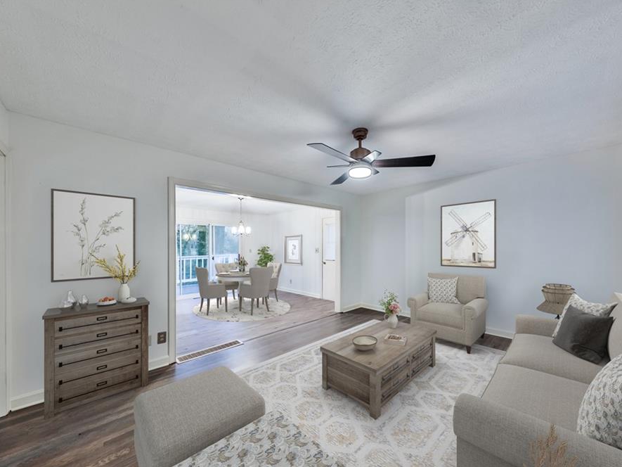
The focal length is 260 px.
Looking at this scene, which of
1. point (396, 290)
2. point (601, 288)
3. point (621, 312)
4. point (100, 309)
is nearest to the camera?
point (621, 312)

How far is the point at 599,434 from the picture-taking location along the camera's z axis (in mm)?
1021

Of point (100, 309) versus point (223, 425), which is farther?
point (100, 309)

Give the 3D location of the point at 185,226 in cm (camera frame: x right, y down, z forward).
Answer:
(-346, -20, 744)

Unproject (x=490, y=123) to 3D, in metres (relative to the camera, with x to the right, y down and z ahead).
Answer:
(1.70, -1.04, 2.44)

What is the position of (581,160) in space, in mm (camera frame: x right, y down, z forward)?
(3429, -927, 3226)

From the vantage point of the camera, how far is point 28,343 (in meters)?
2.43

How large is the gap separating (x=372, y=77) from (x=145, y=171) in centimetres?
265

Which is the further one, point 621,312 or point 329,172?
point 329,172

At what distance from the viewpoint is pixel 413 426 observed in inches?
78.6

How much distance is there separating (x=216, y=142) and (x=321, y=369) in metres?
2.78

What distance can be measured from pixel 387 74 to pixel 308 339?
3419mm

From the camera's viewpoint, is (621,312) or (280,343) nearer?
(621,312)

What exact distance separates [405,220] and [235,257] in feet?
17.8

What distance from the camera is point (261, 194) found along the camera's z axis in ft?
13.3

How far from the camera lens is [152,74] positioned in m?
1.84

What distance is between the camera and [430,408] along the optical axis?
2.20 meters

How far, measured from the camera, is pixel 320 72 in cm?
177

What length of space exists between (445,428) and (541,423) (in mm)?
1105

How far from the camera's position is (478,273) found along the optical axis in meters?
4.09

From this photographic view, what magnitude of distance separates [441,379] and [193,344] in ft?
10.5

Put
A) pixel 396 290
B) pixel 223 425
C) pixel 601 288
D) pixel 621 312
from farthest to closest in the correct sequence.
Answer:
1. pixel 396 290
2. pixel 601 288
3. pixel 621 312
4. pixel 223 425

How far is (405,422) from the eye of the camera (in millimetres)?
2044
